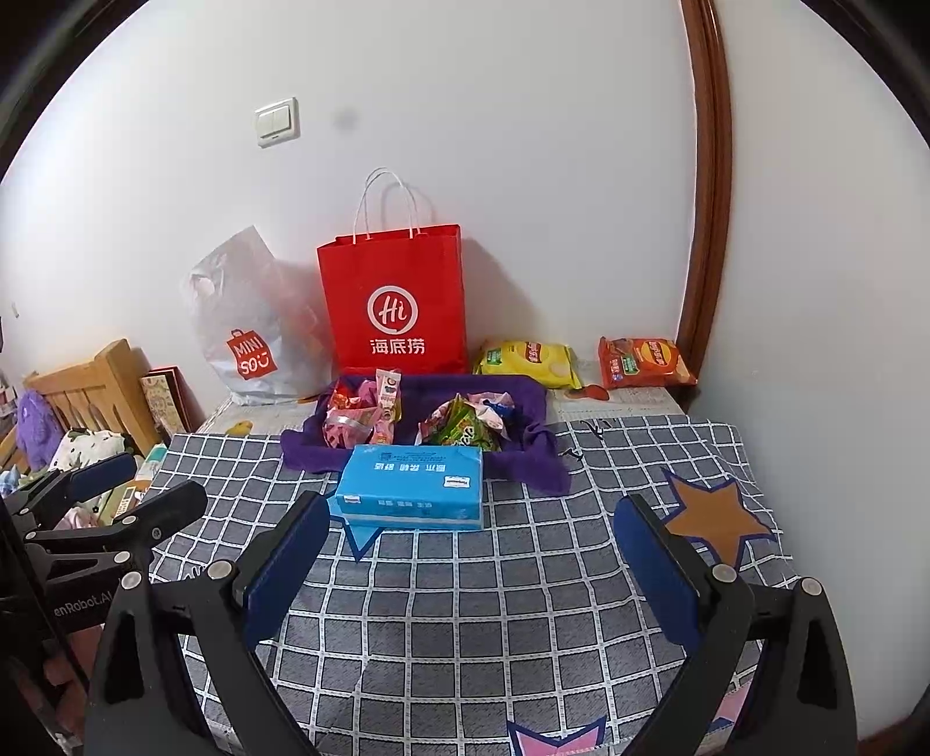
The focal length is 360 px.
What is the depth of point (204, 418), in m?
0.83
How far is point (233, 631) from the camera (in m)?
0.05
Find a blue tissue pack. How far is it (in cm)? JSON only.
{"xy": [389, 487], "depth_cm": 36.1}
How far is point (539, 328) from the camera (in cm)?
69.3
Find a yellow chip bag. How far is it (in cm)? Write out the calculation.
Position in the image: (547, 363)
Edge pixels: (480, 359), (572, 368)
Span in the image = sqrt((572 - 480)^2 + (368 - 359)^2) = 92 px
Actual span ≈ 16.9 cm
Depth = focal length * actual span / span in the image = 360 * 16.9 / 92 = 66.1 cm
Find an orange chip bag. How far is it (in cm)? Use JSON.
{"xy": [631, 363], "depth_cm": 63.0}
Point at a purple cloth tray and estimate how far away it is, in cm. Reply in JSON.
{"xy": [528, 457], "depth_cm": 42.7}
